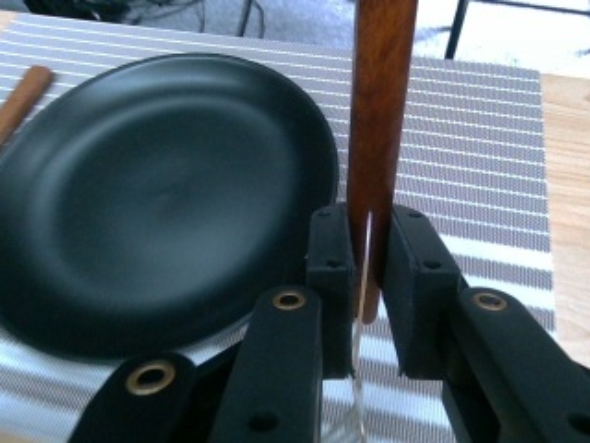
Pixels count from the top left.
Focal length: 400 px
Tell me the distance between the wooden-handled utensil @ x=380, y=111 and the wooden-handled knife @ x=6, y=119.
32.5 cm
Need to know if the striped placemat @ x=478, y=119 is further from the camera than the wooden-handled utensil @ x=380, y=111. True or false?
true
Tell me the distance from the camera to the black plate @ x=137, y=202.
25.7 cm
